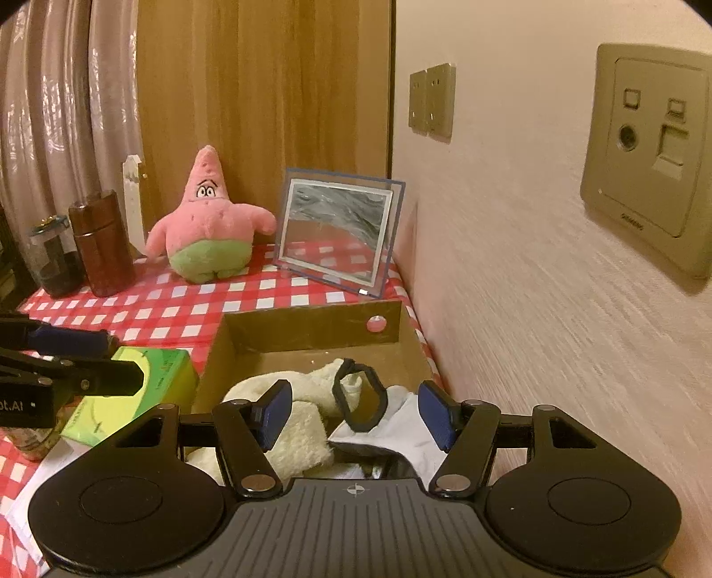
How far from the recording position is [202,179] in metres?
0.541

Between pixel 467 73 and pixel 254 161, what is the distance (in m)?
0.462

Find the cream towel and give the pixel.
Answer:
[289,427]

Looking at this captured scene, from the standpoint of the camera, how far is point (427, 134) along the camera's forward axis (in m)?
0.390

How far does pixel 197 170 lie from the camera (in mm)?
540

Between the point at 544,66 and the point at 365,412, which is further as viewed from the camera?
the point at 365,412

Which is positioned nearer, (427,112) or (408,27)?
(427,112)

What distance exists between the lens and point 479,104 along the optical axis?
238mm

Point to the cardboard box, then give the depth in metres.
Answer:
(312,331), 0.403 metres

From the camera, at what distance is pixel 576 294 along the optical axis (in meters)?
0.154

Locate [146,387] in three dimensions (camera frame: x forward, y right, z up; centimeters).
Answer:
(25.2, -18.9, -7.2)

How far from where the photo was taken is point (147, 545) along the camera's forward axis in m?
0.037

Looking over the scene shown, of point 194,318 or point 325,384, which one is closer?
point 325,384

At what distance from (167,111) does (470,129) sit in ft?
1.890

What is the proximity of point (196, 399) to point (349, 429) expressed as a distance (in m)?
0.140

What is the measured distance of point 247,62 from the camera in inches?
18.52

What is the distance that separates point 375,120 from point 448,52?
31.3 cm

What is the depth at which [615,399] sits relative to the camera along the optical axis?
0.398 ft

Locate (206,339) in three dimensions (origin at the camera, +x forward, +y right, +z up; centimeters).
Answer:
(43.8, -21.2, -4.5)
